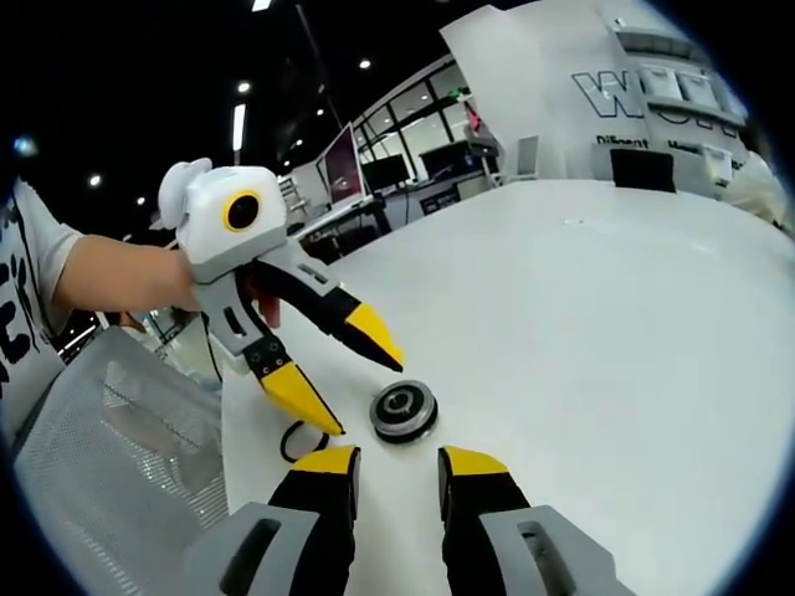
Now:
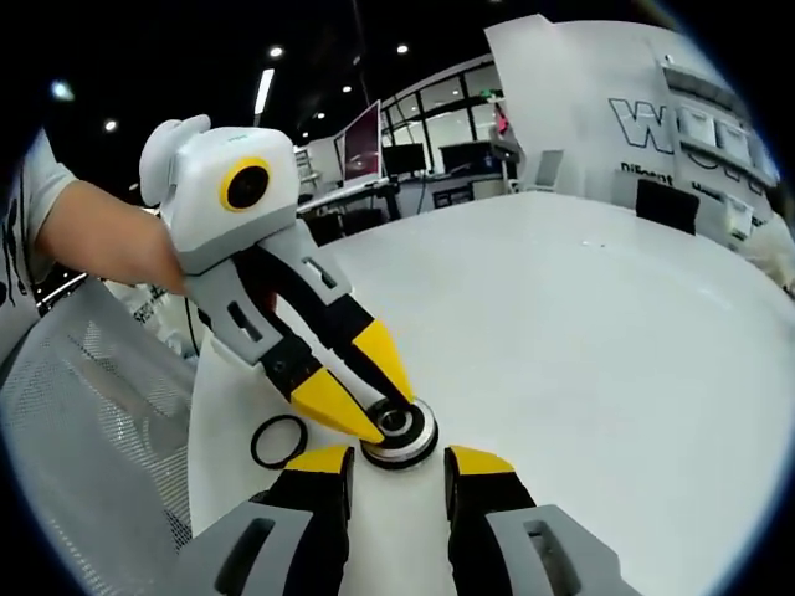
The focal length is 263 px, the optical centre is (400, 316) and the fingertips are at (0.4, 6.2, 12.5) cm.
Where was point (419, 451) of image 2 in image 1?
[421, 423]
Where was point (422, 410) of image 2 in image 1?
[422, 390]
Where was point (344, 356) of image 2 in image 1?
[342, 338]
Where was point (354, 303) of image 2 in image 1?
[344, 293]
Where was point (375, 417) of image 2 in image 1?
[381, 402]
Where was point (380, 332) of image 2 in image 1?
[369, 311]
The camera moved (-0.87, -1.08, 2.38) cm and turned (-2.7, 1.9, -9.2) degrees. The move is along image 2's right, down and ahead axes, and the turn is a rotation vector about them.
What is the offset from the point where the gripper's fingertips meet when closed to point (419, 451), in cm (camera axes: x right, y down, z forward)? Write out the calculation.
Match in image 1: (421, 423)
Lens distortion: too large to triangulate
Estimated depth ≈ 11.6 cm
Right of the camera ≈ 1.0 cm
Down from the camera ≈ 6.6 cm
Offset = (right, down, depth) - fingertips = (1.0, 6.6, 11.6) - (0.4, 6.2, 12.5) = (0.6, 0.4, -0.9) cm
If I closed now, would that point be between the fingertips? yes
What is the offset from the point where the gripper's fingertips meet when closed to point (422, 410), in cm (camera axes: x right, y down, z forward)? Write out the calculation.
Match in image 1: (422, 390)
Lens distortion: small
Without the rotation = (422, 390) rotated by (2.7, -1.9, 9.2) degrees = (402, 379)
Shift in y = 379 - 410 = -31 px
Pixels from centre = 379 - 316 = 63 px
Depth = (focal length · move down - pixels from centre · move ahead) / shift = (263 · (-1.08) - 63 · 2.38) / (-31) = (-284.04 - 149.94) / (-31) = -433.98 / (-31) = 14.0 cm
Right of the camera ≈ 1.3 cm
Down from the camera ≈ 5.3 cm
Offset = (right, down, depth) - fingertips = (1.3, 5.3, 14.0) - (0.4, 6.2, 12.5) = (0.9, -0.9, 1.5) cm
If I closed now, would that point be between the fingertips? maybe
